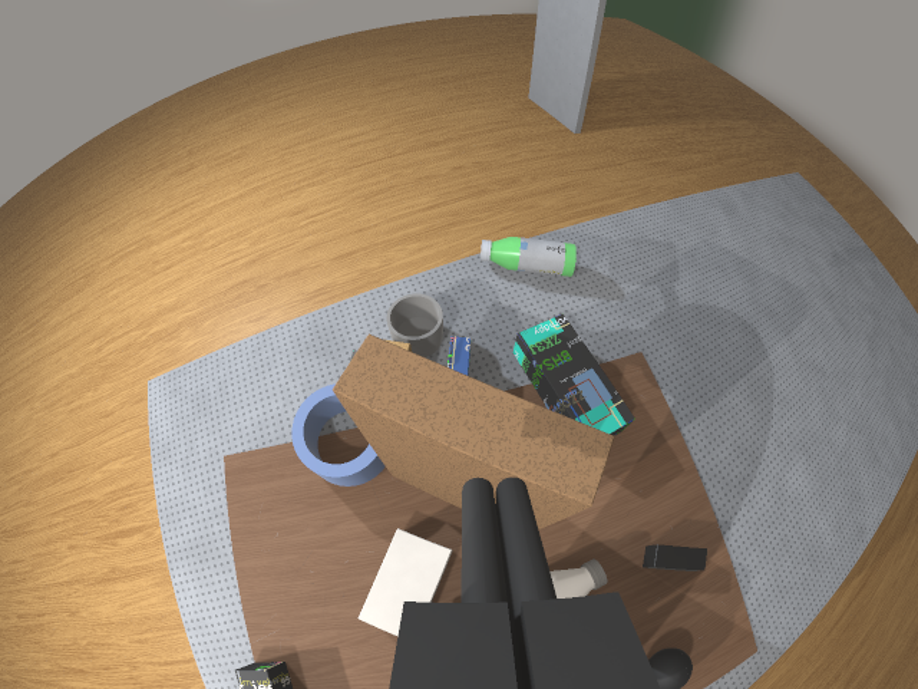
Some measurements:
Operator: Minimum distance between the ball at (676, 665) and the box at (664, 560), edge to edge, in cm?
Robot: 8.7
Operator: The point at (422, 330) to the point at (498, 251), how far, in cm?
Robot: 15.0
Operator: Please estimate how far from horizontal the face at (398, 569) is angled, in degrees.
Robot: 0
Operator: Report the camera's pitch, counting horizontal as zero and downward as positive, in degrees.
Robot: 59
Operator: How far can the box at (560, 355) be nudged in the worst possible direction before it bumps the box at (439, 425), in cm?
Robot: 6.5
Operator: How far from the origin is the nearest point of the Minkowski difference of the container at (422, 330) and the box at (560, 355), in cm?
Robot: 8.7
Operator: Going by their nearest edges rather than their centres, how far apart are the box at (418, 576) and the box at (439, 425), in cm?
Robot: 4.4
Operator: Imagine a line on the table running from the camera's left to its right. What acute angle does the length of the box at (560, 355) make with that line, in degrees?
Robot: 64
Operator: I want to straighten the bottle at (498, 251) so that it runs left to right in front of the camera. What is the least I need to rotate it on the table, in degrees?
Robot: 7
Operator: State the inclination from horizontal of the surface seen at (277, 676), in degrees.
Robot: 89
